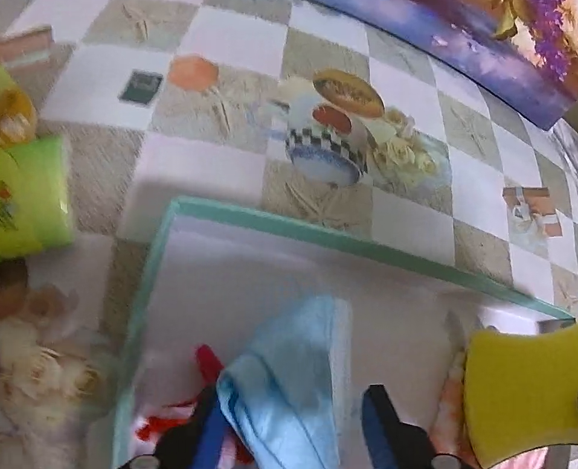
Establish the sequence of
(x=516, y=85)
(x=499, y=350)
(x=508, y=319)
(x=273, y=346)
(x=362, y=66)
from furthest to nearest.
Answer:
(x=516, y=85)
(x=362, y=66)
(x=508, y=319)
(x=499, y=350)
(x=273, y=346)

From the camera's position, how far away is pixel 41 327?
5.24 inches

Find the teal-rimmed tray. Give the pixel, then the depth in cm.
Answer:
(354, 249), 17.2 cm

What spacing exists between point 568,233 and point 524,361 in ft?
0.754

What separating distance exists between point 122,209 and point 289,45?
164 millimetres

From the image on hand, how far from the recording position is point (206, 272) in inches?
6.46

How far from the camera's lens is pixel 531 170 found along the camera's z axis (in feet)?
0.995

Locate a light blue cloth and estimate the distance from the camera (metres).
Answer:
(287,417), 0.103 metres

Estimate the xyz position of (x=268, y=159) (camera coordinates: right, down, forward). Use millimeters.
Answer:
(-11, -41, 200)

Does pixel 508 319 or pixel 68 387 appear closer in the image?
pixel 68 387

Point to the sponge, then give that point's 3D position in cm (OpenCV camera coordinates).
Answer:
(535,393), at (12.7, 7.5, 14.5)

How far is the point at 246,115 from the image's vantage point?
0.205 m

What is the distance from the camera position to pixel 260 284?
171 mm

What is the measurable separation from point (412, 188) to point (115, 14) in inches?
9.26

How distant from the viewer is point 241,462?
0.136 m

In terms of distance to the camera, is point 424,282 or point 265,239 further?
point 424,282

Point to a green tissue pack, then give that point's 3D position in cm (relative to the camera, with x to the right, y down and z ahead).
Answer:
[3,200], at (-11.4, -2.0, 11.7)

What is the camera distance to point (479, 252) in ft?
0.779

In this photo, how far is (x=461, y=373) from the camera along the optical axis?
0.187 metres

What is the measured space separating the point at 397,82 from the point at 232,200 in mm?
173

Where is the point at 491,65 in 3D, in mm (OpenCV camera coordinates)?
(196, -178, 303)
